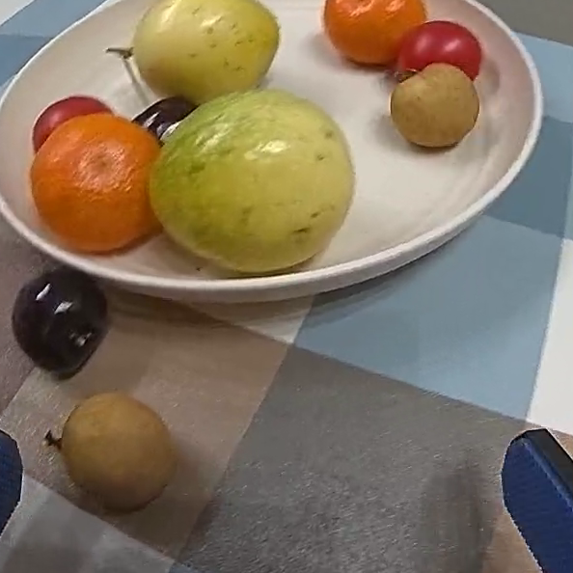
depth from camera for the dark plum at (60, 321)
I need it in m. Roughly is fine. 0.17
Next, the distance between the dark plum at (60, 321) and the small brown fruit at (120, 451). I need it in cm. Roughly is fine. 5
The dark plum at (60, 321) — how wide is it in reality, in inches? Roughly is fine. 1
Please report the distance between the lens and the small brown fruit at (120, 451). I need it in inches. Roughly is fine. 5
